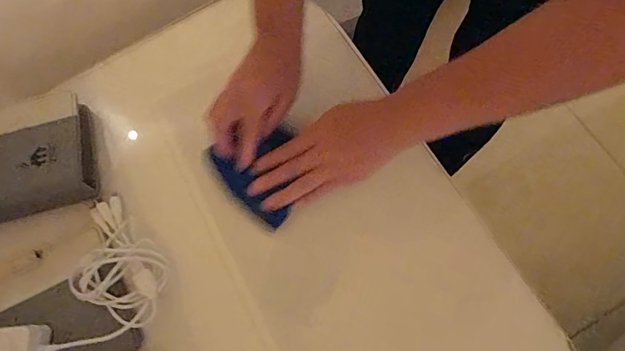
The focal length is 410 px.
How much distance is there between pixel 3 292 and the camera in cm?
37.6

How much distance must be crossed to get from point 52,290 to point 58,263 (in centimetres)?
2.5

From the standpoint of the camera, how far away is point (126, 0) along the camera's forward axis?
1.877 feet

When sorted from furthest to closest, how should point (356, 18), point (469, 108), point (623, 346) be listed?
point (623, 346), point (356, 18), point (469, 108)

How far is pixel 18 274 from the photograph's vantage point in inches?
15.05

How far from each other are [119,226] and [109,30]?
0.318m

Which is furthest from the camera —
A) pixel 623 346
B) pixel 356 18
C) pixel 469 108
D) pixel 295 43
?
pixel 623 346

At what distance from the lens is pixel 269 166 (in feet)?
1.367

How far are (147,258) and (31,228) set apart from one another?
0.125 metres

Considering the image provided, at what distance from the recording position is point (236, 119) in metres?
0.399

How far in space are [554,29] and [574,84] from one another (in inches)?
1.62

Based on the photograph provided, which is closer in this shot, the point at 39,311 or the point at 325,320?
the point at 39,311

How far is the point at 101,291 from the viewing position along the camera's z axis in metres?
0.369

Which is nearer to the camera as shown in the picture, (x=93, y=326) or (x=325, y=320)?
(x=93, y=326)

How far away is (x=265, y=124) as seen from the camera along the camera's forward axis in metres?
0.406

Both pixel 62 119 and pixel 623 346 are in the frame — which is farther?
pixel 623 346

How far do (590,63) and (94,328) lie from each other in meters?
0.451

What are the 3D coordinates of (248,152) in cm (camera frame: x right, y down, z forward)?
(-6.6, -2.5, 41.1)

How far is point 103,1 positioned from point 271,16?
0.331 m

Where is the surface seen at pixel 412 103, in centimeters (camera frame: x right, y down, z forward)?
(8.8, -6.6, 36.7)

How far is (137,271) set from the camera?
382mm

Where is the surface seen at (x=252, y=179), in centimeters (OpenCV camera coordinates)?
(-6.3, 0.3, 41.7)

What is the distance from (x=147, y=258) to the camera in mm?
390
